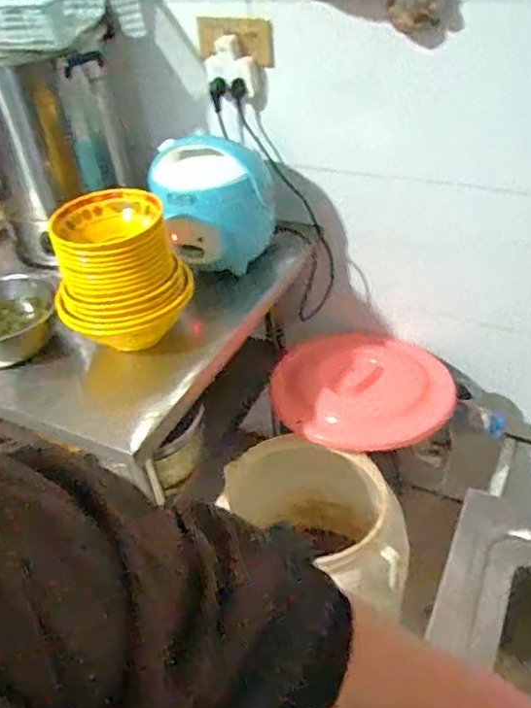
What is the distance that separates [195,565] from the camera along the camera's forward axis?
1.014 feet

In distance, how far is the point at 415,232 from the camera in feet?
4.36

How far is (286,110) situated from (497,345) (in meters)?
0.72

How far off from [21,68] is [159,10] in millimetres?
283

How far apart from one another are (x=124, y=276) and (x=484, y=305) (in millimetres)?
844

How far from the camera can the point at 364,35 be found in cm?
101.1

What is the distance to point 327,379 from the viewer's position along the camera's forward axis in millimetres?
1241

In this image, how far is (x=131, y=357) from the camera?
1139 millimetres

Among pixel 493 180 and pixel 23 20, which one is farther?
pixel 493 180

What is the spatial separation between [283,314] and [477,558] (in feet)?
2.26

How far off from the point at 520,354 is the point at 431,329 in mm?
210

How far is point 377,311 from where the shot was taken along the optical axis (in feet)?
4.81

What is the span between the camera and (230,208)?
3.588ft

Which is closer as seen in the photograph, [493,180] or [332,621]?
[332,621]

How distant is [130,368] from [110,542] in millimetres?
915

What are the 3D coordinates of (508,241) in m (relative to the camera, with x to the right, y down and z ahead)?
(0.514, -0.239, 1.278)

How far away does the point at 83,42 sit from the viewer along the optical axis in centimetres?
113.2

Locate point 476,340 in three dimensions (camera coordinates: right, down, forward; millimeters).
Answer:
(501, -32, 1431)

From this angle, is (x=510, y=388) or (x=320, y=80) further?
(x=510, y=388)

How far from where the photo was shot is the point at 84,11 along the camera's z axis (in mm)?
1104

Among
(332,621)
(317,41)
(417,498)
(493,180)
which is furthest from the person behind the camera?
(417,498)

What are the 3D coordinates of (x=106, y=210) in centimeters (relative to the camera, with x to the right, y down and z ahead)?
(-27.1, -24.5, 102.1)

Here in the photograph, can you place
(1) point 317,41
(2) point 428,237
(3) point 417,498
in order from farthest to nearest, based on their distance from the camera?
1. (3) point 417,498
2. (2) point 428,237
3. (1) point 317,41
